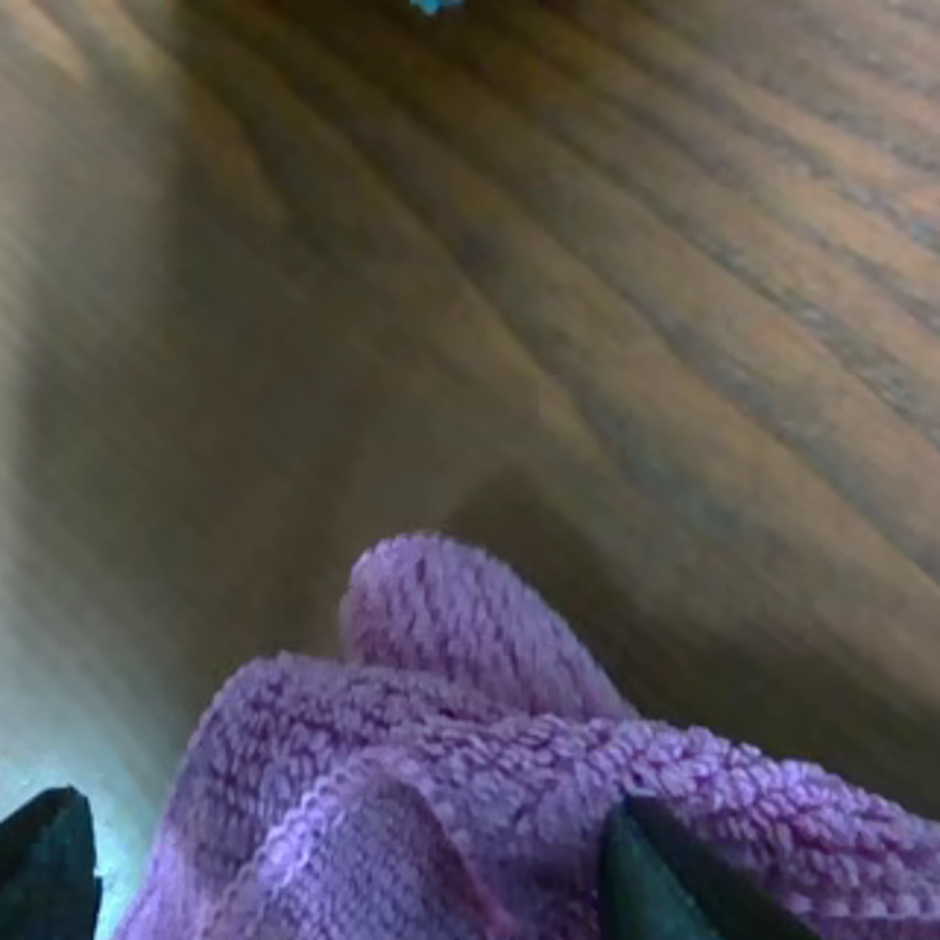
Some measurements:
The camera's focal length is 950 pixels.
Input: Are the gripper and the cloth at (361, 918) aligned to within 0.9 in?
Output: Yes
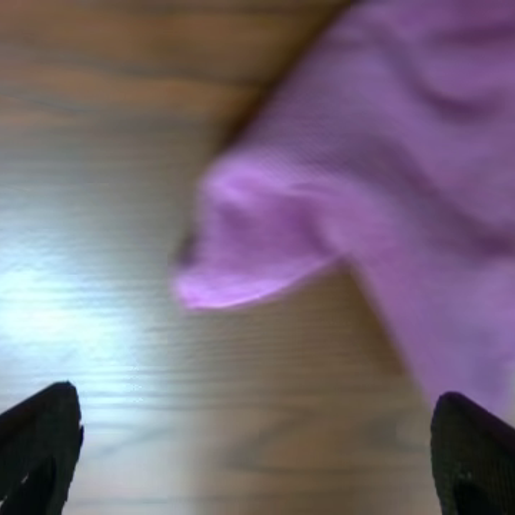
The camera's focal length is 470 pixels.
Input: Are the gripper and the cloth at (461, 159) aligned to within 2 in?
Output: No
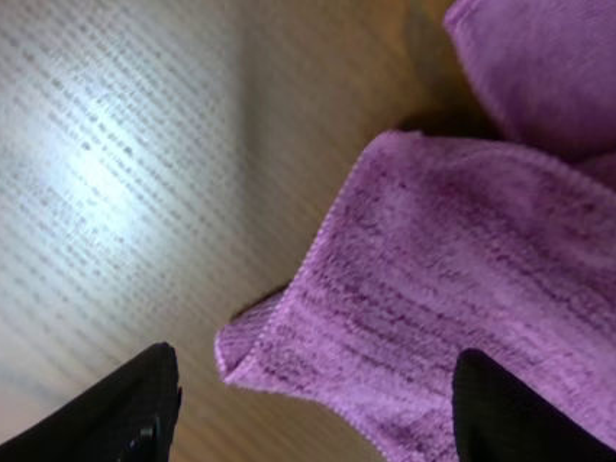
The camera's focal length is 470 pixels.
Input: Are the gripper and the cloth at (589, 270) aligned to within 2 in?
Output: No
